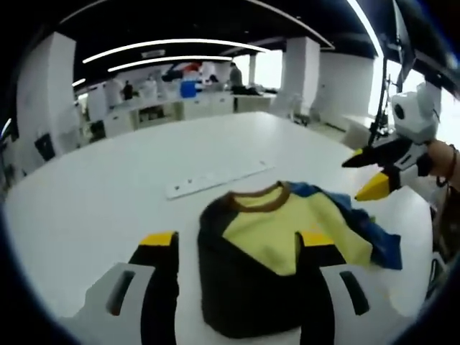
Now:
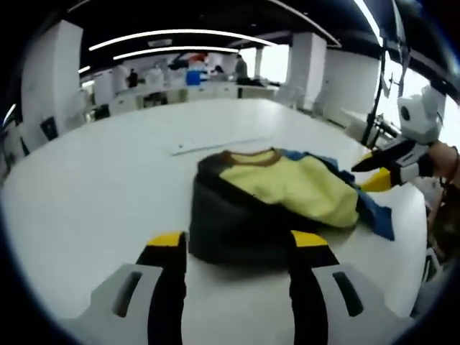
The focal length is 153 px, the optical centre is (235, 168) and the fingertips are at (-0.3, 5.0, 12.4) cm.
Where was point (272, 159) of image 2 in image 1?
[279, 198]
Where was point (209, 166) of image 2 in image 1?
[212, 220]
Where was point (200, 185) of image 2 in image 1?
[204, 250]
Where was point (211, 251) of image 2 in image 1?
[225, 328]
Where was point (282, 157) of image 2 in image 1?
[290, 195]
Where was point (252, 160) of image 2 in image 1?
[259, 203]
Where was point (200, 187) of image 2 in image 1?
[205, 252]
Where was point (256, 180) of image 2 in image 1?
[264, 234]
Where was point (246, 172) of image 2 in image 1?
[252, 222]
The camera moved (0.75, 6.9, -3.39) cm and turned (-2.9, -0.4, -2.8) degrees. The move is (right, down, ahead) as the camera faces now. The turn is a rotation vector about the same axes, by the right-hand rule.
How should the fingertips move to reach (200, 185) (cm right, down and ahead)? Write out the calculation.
Match in image 1: (204, 250)
Lens distortion: too large to triangulate
Depth: about 20.5 cm
Right of the camera = (x - centre x) * depth / focal length = (200 - 235) * 20.5 / 153 = -4.7 cm
Down from the camera = (y - centre y) * depth / focal length = (185 - 168) * 20.5 / 153 = 2.3 cm
Offset = (right, down, depth) - fingertips = (-4.7, 2.3, 20.5) - (-0.3, 5.0, 12.4) = (-4.4, -2.7, 8.1) cm
Would the fingertips close on that exact spot? no
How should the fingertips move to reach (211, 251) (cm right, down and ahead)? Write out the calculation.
Match in image 1: (225, 328)
Lens distortion: too large to triangulate
Depth: about 13.1 cm
Right of the camera: about -2.3 cm
Down from the camera: about 8.0 cm
Offset = (right, down, depth) - fingertips = (-2.3, 8.0, 13.1) - (-0.3, 5.0, 12.4) = (-2.0, 3.0, 0.7) cm
Would the fingertips close on that exact spot? no
